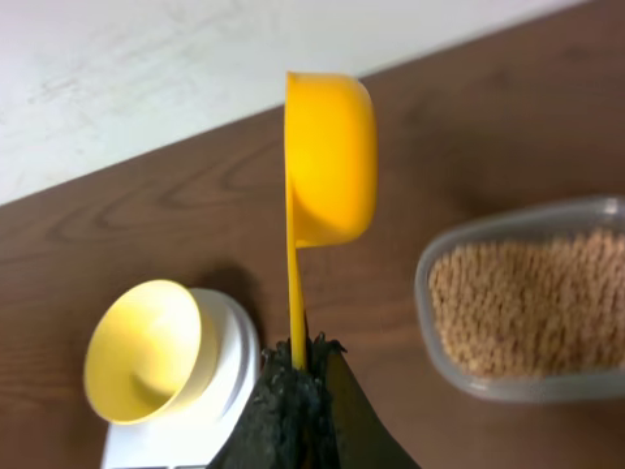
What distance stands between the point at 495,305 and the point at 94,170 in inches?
23.37

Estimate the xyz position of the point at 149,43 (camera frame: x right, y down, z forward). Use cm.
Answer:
(-18.8, -22.0, 47.4)

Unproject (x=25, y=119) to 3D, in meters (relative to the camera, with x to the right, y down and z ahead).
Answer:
(-0.387, -0.155, 0.544)

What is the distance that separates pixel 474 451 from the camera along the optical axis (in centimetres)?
30.6

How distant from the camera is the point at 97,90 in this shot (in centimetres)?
51.8

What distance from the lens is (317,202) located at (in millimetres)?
111

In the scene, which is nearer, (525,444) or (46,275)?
(525,444)

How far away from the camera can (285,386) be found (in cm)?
7.5

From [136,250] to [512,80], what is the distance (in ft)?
1.57

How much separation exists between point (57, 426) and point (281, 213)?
0.33m

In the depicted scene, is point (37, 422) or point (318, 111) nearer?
point (318, 111)

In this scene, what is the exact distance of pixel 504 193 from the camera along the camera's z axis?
397 mm

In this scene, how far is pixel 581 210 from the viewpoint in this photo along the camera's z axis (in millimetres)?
292

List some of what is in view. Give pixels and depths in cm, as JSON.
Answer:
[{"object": "bright yellow scoop", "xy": [328, 145], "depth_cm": 11.1}, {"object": "white wall", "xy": [76, 78], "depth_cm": 50.1}]

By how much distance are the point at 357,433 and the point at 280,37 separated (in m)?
0.50

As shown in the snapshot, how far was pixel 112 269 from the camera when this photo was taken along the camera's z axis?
1.714 ft

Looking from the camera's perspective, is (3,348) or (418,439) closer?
(418,439)

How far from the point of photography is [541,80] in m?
0.45
